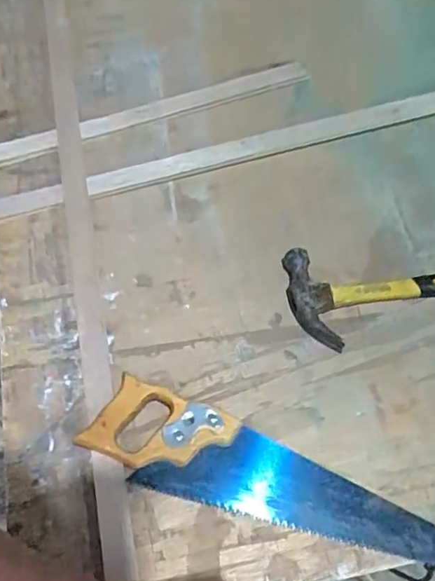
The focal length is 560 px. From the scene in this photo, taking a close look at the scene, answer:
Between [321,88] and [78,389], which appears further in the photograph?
[321,88]

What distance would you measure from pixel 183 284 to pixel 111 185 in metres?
0.175

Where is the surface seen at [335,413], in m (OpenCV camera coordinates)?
(0.129, 0.135, 0.595)

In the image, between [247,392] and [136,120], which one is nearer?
[247,392]

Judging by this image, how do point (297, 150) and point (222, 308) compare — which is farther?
point (297, 150)

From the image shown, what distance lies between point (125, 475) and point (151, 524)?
0.183ft

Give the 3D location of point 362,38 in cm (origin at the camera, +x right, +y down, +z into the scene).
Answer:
(20.5, -35.1, 82.0)

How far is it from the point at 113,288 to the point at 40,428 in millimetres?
186

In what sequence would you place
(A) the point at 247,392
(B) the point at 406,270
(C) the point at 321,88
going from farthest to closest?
(C) the point at 321,88
(B) the point at 406,270
(A) the point at 247,392

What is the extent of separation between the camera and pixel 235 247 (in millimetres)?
700

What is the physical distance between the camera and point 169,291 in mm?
678

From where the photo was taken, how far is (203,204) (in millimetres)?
741

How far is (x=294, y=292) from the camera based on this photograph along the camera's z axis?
64.7 cm

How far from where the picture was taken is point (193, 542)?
0.530 m

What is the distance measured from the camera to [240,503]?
542 millimetres

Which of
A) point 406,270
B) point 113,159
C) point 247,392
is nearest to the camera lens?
point 247,392

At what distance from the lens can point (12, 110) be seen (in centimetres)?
83.3

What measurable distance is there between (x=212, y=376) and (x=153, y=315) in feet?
0.359

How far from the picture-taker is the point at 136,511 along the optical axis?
54.3 cm

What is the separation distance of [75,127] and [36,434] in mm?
429

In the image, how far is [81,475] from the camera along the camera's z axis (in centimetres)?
56.4

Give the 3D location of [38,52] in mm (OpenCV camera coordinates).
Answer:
(-275, -363, 902)

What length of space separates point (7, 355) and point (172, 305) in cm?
20.0
